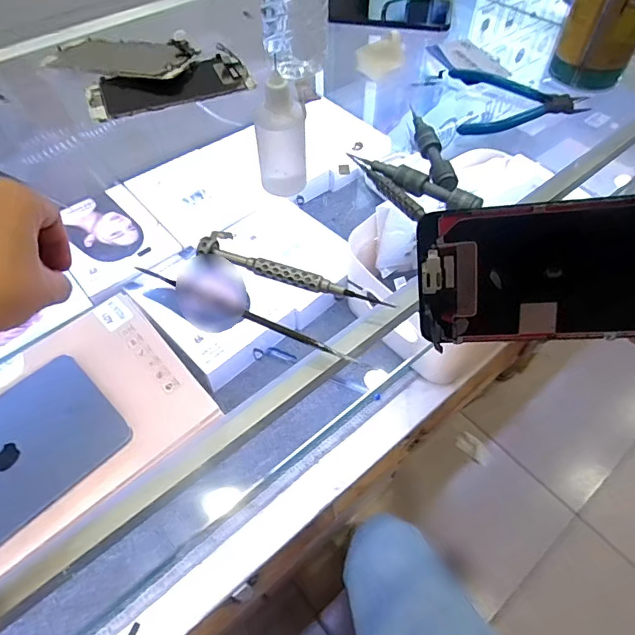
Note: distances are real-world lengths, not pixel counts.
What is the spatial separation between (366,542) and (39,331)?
474mm

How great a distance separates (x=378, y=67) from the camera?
48.3 centimetres

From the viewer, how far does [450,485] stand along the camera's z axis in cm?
114.0

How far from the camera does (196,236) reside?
0.646 meters

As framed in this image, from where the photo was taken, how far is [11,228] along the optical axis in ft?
0.732

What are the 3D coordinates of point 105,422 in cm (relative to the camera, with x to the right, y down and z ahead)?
(-20.6, 10.2, 45.1)

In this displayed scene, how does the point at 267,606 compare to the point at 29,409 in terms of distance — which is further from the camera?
the point at 267,606

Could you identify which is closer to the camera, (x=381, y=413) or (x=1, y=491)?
(x=1, y=491)

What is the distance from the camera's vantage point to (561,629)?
3.171ft

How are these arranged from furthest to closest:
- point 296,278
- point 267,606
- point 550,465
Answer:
1. point 550,465
2. point 267,606
3. point 296,278

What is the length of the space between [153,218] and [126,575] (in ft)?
1.483

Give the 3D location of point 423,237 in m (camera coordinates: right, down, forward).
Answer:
(0.056, -0.042, 0.247)

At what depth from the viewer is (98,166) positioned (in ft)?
2.403

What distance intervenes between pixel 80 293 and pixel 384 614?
1.734ft

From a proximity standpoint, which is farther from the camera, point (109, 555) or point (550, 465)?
point (550, 465)

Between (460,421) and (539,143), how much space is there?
68.9 centimetres

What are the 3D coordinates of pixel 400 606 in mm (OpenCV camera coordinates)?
(95, 328, 527)

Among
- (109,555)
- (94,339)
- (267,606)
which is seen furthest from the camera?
(267,606)

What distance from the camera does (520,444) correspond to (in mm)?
1139

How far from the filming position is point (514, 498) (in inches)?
43.85

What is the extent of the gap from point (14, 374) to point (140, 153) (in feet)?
1.375

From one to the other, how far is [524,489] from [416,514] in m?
0.267

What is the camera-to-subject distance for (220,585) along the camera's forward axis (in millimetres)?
446
